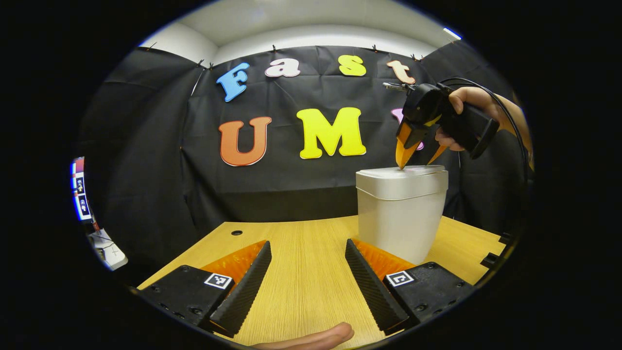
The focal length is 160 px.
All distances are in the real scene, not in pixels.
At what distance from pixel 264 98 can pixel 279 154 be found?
37.3cm

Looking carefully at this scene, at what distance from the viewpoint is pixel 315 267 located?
0.346 metres

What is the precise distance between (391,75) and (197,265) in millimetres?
1420

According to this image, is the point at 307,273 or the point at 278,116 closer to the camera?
the point at 307,273

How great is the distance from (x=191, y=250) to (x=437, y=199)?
716 mm

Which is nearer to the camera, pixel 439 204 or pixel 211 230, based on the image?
pixel 439 204

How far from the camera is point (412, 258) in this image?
10.22 inches

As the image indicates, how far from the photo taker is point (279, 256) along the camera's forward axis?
1.308ft

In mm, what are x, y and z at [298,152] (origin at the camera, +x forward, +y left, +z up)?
(735, 47, 139)

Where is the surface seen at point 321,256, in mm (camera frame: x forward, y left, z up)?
(393, -38, -256)

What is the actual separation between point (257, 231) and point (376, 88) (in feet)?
3.483

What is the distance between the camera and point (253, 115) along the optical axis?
0.710 meters

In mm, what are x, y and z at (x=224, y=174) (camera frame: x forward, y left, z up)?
(693, 418, 20)

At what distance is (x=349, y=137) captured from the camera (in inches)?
28.77

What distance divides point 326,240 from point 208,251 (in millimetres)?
408

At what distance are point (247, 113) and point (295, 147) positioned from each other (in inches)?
13.23

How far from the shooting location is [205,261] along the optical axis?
319mm

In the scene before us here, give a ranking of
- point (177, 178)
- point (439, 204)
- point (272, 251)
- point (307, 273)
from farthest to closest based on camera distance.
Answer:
point (177, 178)
point (272, 251)
point (307, 273)
point (439, 204)

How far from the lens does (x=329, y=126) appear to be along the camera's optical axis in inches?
28.95

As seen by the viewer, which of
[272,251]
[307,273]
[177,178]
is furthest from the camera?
[177,178]

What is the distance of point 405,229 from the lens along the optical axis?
0.248m

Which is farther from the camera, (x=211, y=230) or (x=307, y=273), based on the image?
(x=211, y=230)

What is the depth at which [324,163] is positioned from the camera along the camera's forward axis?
0.725 metres
